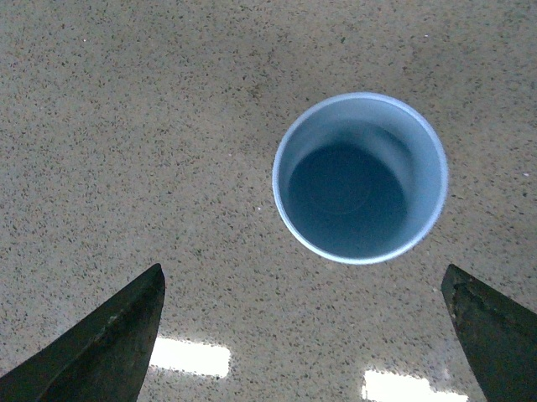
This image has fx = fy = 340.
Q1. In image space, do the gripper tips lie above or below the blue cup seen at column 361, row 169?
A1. Below.

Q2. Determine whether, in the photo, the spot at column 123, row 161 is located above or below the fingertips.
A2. Above.

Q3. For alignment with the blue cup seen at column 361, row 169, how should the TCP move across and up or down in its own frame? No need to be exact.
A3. 6cm to the right and 3cm down.

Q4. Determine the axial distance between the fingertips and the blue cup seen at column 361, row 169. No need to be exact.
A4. 15cm.

